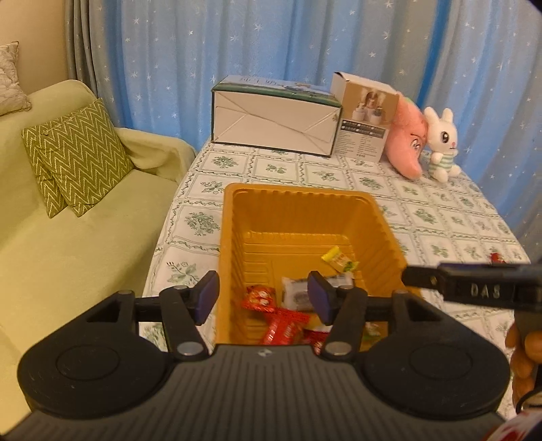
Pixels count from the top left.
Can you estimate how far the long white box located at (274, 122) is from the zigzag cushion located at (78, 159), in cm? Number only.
72.6
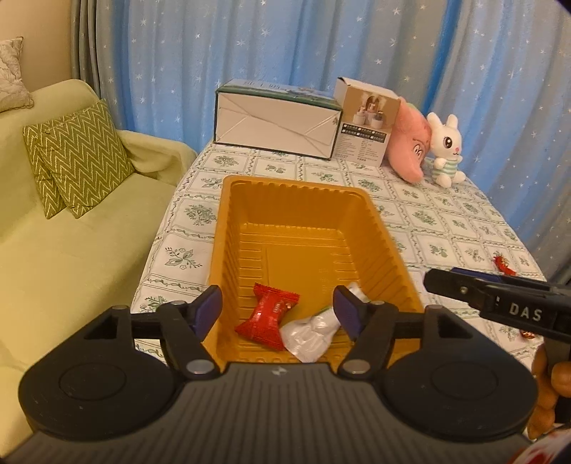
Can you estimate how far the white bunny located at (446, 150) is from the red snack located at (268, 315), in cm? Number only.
55.9
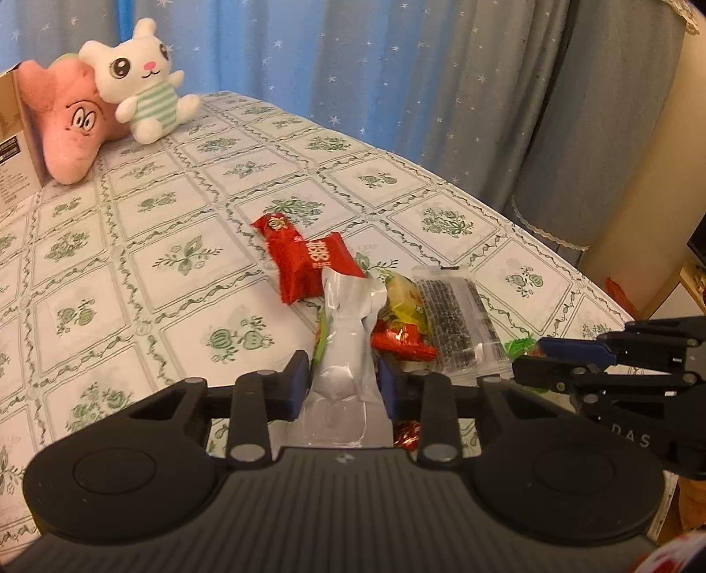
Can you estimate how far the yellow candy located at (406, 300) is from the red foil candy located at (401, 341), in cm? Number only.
2.9
